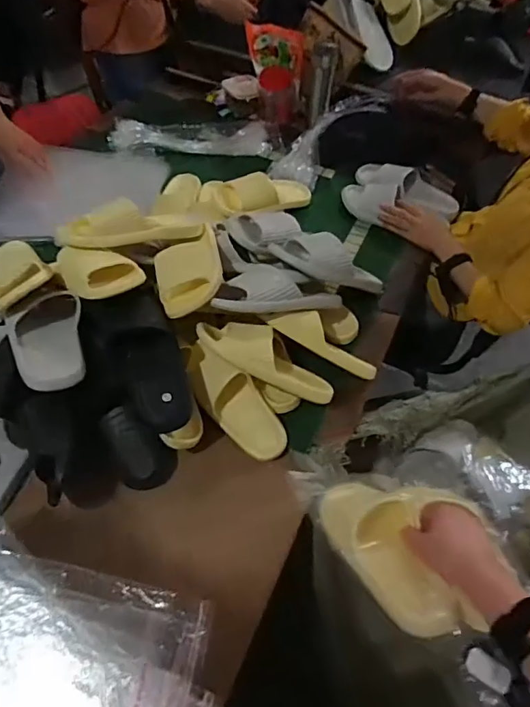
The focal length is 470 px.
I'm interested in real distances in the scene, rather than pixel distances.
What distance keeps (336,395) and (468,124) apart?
0.950m

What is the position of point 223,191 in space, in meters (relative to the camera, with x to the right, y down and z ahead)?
(-0.097, -0.379, 1.113)

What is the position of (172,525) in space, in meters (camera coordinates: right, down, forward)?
(-0.153, 0.286, 0.782)

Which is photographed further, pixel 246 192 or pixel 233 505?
pixel 246 192

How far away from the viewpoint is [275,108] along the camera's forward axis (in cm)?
141.0

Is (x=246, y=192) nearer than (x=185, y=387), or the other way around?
(x=185, y=387)

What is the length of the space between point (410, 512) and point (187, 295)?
0.468m

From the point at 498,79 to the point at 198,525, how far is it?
1.733 m

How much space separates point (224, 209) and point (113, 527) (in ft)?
2.291

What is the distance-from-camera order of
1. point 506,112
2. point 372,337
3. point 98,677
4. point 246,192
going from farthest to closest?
point 506,112, point 246,192, point 372,337, point 98,677

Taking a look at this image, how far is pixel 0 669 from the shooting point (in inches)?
16.27

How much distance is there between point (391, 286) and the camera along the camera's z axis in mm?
1220

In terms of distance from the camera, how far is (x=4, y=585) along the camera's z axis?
0.448 metres

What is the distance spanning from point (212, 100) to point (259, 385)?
112.3 cm

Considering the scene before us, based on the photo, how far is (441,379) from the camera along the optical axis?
6.028 feet

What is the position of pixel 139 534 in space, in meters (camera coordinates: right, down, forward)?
(-0.203, 0.294, 0.764)

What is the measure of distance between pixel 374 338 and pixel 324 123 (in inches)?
27.86

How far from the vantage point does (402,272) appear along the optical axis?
1.193 metres

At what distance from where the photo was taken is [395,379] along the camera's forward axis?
1.300 m

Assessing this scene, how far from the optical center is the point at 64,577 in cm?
46.2

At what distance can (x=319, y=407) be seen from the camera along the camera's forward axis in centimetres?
82.8

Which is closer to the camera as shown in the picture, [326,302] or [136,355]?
[136,355]

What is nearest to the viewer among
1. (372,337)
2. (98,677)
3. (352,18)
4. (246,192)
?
(98,677)
